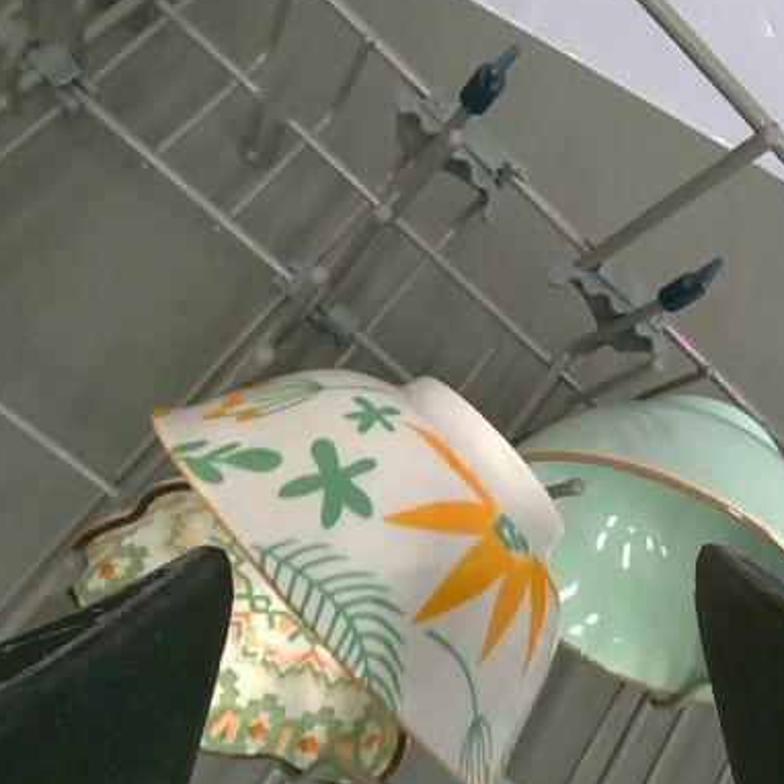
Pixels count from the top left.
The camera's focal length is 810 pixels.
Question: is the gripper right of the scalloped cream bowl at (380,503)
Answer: Yes.

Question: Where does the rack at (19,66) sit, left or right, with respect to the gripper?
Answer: Left.

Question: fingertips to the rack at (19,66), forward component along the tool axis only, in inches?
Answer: Approximately 6.5 in.

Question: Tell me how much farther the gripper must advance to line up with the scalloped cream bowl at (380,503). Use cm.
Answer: The scalloped cream bowl at (380,503): 1.4 cm.

